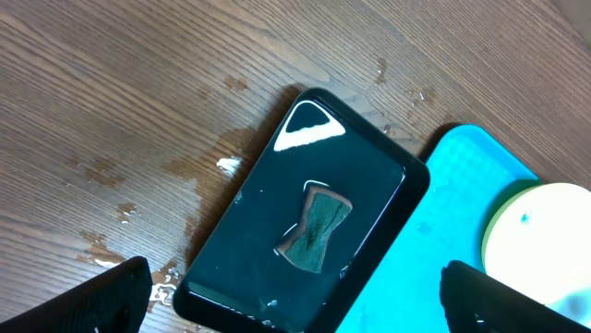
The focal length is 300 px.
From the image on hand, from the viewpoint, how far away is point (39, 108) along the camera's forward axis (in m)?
0.271

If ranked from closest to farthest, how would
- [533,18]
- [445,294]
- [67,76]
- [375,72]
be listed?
1. [445,294]
2. [67,76]
3. [375,72]
4. [533,18]

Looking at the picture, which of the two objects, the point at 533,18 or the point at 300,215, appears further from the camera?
the point at 533,18

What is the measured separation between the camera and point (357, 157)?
0.354 m

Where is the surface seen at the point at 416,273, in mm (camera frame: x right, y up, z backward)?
(163, -145, -408)

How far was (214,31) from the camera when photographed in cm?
29.6

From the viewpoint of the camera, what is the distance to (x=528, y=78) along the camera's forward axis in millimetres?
403

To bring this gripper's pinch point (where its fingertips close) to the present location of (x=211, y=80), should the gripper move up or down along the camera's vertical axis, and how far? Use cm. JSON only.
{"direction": "up", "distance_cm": 12.1}

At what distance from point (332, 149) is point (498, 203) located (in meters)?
0.269

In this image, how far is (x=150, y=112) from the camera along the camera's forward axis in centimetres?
29.4

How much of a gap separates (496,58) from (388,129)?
6.98 inches

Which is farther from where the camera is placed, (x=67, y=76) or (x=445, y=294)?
(x=67, y=76)

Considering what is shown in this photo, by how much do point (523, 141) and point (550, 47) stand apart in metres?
0.131

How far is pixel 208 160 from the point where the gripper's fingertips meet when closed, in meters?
0.243

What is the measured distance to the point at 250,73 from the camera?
1.023ft

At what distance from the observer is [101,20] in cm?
27.1

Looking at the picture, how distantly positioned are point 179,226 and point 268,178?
10.7 centimetres

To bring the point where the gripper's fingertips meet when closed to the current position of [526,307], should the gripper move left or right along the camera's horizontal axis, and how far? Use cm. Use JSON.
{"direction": "right", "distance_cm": 5.1}

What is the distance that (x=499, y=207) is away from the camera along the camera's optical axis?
1.396ft

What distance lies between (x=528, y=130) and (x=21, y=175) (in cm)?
60.4

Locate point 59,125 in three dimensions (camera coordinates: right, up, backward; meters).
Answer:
(-0.221, 0.039, -0.277)

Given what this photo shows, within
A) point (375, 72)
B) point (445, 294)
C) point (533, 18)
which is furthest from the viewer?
point (533, 18)

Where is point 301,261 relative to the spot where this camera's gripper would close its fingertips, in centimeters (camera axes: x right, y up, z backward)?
(0.6, -7.2, -24.1)

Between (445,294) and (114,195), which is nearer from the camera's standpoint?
(445,294)

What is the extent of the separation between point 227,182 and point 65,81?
17.5 centimetres

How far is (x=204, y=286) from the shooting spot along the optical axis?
337mm

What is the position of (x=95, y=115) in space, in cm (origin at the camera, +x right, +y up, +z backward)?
(-19.1, 5.0, -28.3)
